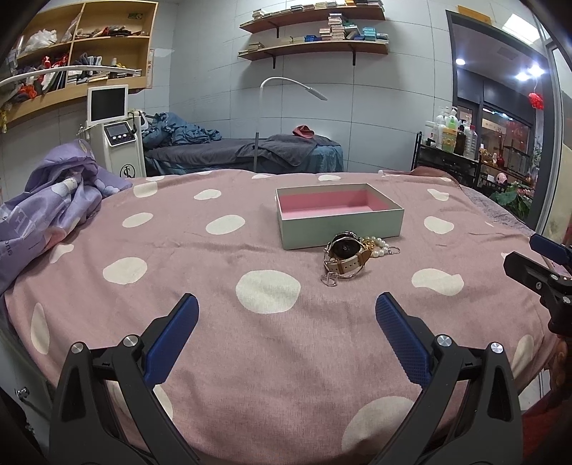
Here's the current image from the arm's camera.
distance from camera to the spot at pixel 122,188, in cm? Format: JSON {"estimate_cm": 50.2}
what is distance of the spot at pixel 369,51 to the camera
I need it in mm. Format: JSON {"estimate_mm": 1073}
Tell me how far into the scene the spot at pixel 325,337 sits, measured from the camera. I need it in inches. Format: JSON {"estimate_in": 6.9}
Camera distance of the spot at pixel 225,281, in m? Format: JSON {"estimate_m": 0.239}
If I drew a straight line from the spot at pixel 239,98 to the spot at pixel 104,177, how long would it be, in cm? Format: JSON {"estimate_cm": 169.2}
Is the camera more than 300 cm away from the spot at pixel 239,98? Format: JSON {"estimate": false}
